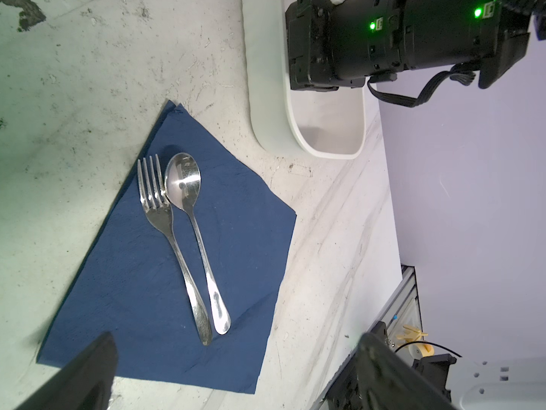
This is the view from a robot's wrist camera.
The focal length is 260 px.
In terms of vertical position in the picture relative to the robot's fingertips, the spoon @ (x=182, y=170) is further up.
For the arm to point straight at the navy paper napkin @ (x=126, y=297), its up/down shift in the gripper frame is 6.0 cm down.
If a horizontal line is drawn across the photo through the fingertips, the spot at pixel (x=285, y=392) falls below it.
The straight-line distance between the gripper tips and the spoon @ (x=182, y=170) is 14.7 cm.
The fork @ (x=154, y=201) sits 14.4 cm from the gripper's fingertips.
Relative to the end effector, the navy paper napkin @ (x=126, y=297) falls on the left.
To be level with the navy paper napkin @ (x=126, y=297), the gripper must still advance 8.3 cm.
